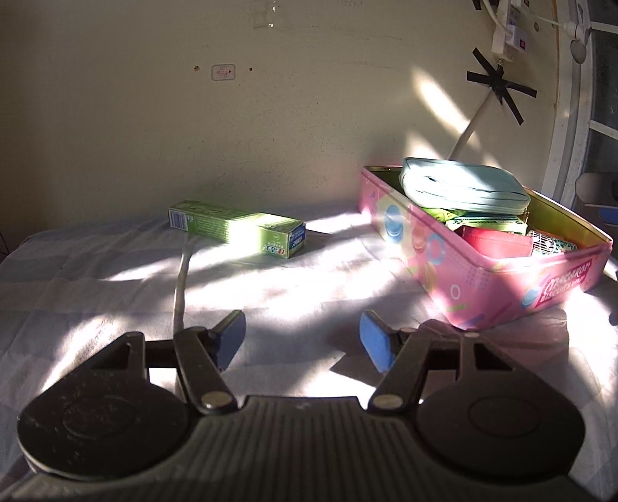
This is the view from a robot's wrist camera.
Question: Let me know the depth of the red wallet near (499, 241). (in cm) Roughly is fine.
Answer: About 26 centimetres

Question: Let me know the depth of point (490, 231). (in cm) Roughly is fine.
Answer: About 27 centimetres

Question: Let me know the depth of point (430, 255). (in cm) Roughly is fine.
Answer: About 25 centimetres

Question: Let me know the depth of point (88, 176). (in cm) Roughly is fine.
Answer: About 36 centimetres

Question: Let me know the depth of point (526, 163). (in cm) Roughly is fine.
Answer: About 52 centimetres

